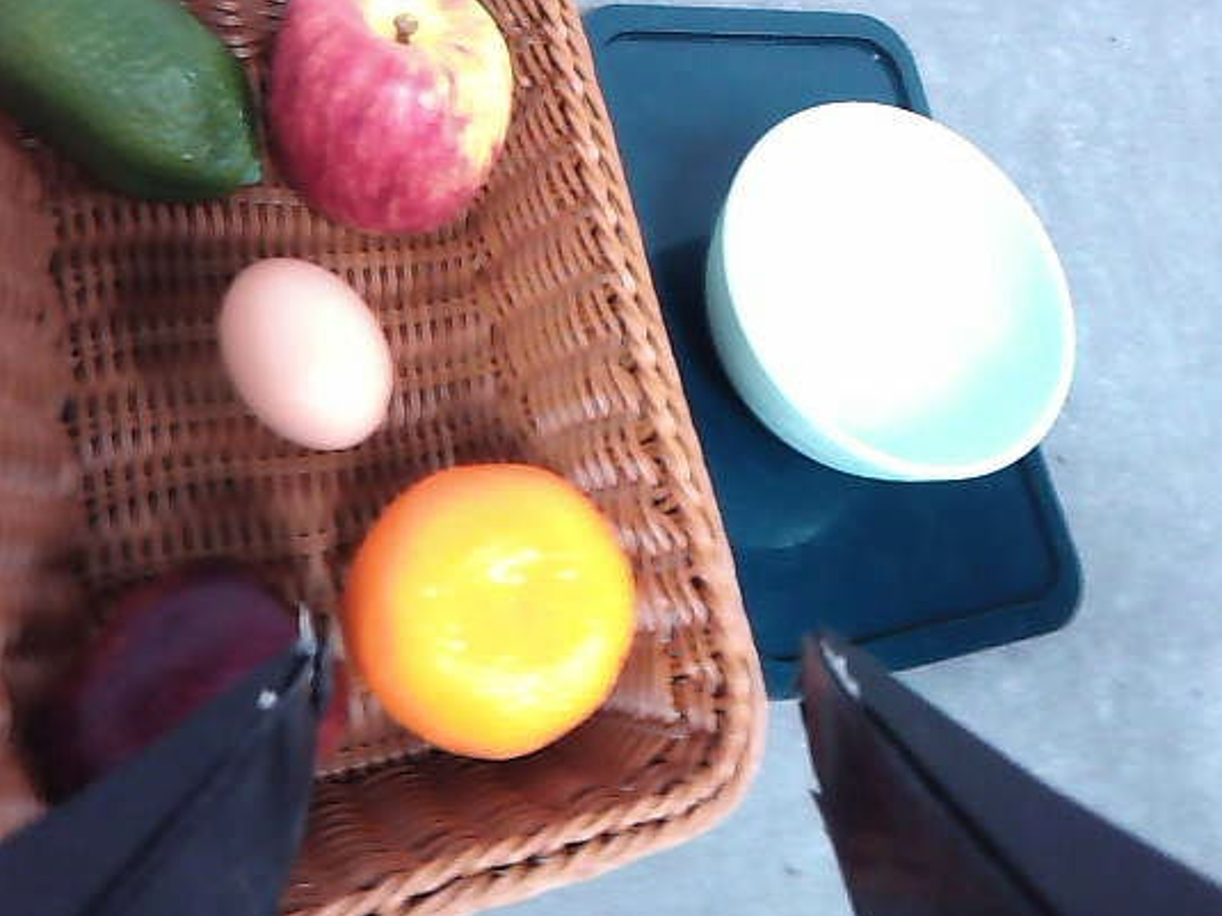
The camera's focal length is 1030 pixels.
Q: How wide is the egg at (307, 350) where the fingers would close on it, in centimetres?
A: 5.8cm
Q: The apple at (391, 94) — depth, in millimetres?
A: 281mm
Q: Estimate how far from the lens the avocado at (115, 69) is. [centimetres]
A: 27.4cm
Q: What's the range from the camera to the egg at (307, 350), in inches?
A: 11.1in
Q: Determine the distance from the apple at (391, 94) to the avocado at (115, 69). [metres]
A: 0.072m
